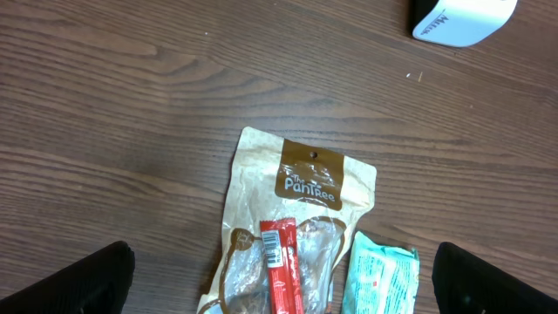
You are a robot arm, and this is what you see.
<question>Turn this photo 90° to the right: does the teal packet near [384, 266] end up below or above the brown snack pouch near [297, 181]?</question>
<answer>below</answer>
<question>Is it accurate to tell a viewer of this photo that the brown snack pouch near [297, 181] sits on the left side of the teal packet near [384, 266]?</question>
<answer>yes</answer>
